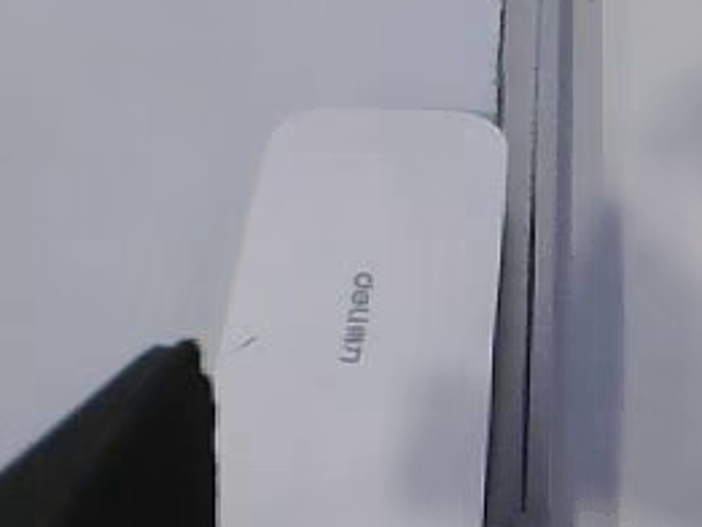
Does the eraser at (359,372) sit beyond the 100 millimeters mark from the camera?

Yes.

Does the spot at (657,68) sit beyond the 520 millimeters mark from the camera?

No.

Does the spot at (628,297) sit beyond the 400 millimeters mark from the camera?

No.

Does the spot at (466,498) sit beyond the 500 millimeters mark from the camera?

No.

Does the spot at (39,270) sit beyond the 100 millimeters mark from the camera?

Yes.

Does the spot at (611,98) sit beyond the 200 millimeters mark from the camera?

Yes.

